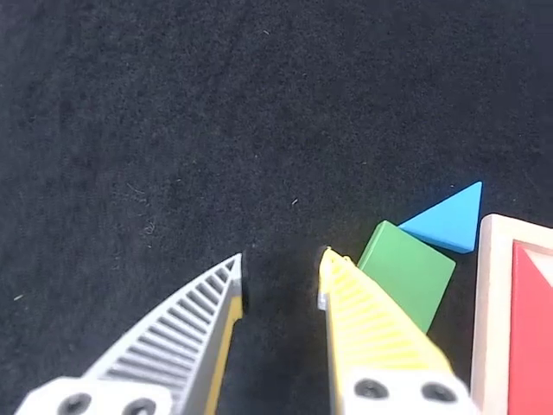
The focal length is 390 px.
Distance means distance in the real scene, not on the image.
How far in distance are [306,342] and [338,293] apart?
0.051 metres

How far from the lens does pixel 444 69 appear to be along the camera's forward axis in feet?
0.674

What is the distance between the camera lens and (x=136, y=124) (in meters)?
0.177

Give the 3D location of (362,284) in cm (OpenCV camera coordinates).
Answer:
(2.8, 2.4, 11.6)

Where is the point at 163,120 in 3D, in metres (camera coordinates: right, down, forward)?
(-0.047, -0.037, 0.179)

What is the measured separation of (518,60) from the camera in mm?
213

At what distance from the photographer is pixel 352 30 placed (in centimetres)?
20.7

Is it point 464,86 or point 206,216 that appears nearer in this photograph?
point 206,216

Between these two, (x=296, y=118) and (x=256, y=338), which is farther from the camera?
(x=296, y=118)

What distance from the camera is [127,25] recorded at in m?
0.192

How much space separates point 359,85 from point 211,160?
0.084 metres

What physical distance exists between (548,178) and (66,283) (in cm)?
22.4

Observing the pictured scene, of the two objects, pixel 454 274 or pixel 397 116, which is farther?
pixel 397 116

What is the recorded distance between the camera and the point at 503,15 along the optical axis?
22.2 cm

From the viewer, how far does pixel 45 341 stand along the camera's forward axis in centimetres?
14.6

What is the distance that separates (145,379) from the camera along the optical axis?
3.15 inches

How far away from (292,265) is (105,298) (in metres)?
0.075

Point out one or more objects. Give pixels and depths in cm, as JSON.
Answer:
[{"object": "green square", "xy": [407, 272], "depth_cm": 16.0}]
